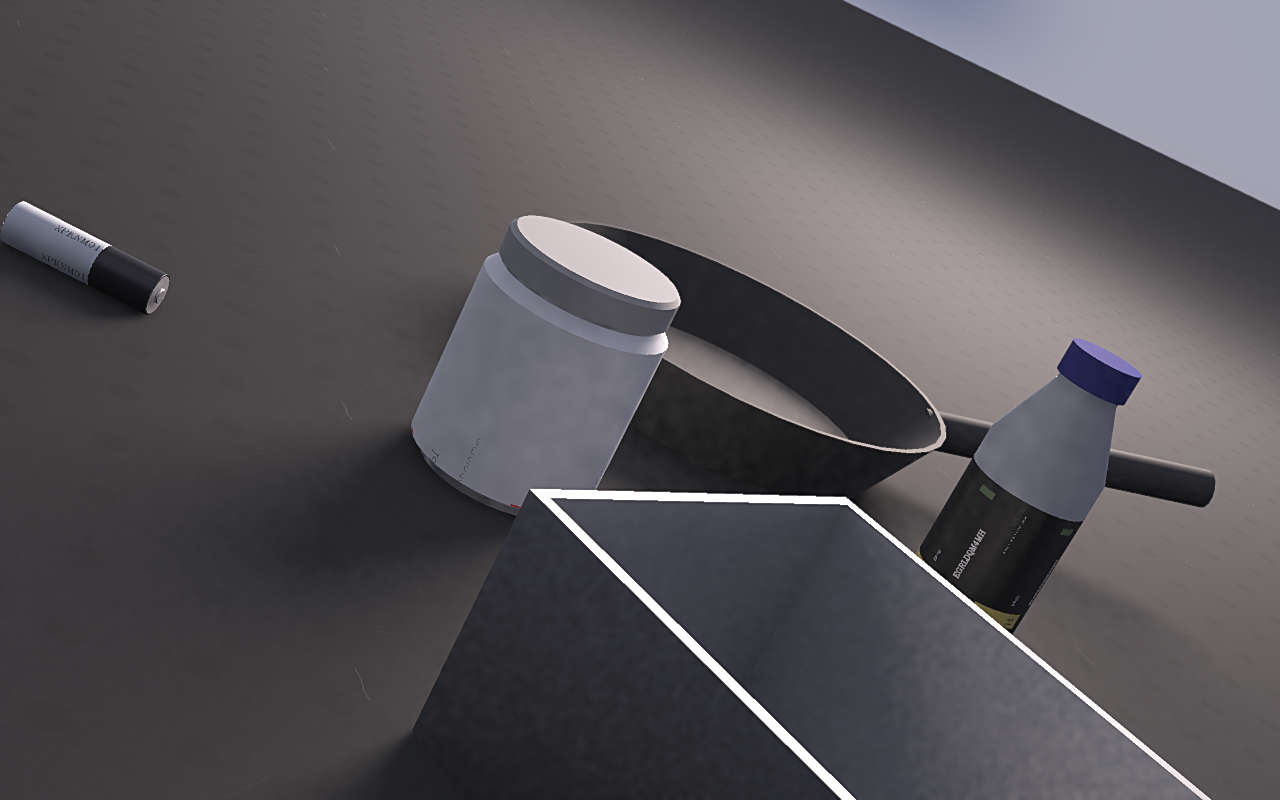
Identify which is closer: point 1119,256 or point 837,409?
point 837,409

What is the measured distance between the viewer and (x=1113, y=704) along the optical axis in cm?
72.9

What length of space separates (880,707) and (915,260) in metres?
1.039

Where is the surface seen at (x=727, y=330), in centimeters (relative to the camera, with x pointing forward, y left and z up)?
(94.7, -5.2, 4.1)

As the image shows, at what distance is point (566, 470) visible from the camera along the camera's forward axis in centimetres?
61.5

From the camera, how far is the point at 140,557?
1.574ft

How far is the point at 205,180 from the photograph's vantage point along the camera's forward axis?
0.811 meters

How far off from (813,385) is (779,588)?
39.7cm

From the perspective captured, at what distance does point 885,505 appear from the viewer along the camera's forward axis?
2.742 feet

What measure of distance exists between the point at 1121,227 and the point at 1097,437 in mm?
2181

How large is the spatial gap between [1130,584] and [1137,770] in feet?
1.504

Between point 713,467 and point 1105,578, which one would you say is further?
point 1105,578

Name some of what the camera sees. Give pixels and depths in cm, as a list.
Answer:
- bottle (1031, 486): 62.0 cm
- jar (544, 364): 59.3 cm

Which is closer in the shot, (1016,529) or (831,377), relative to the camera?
(1016,529)

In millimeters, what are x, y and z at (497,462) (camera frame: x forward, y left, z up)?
(607, 55, -24)

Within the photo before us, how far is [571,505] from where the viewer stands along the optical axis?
44.5cm

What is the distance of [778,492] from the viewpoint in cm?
77.9

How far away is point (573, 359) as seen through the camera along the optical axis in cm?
59.3
